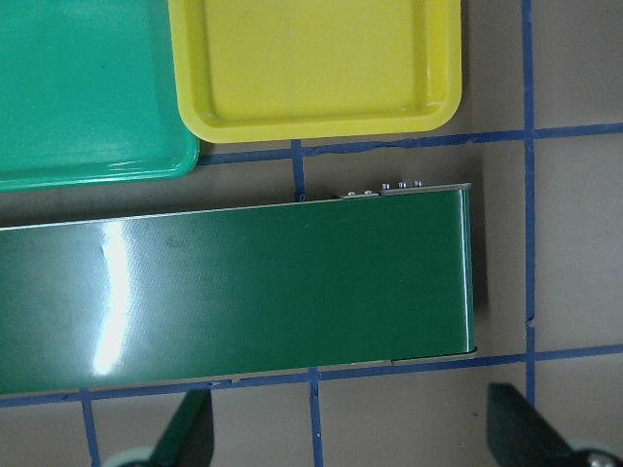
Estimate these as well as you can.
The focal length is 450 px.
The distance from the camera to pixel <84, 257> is 15in.
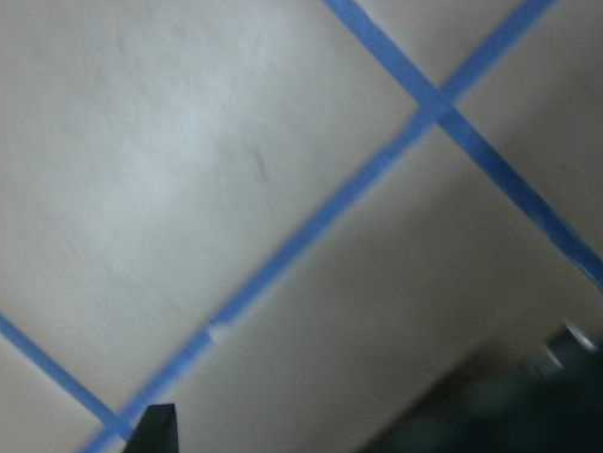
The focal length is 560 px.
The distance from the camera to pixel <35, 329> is 12in.
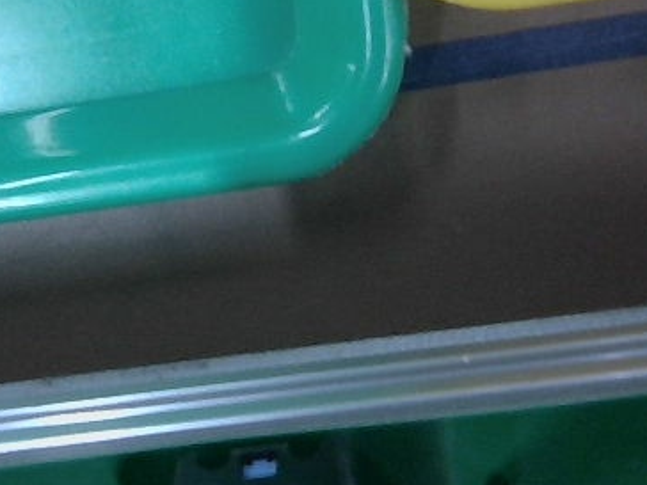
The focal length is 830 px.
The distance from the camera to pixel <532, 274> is 8in.
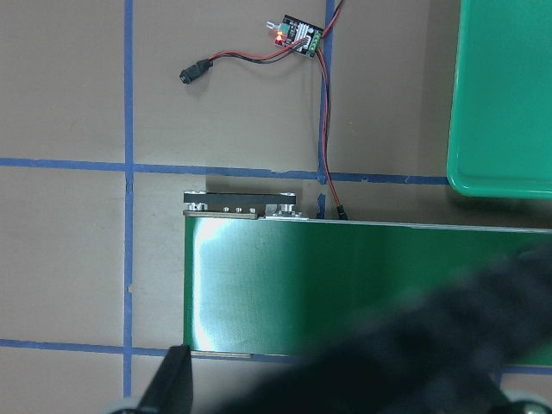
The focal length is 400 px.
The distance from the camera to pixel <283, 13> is 19in.
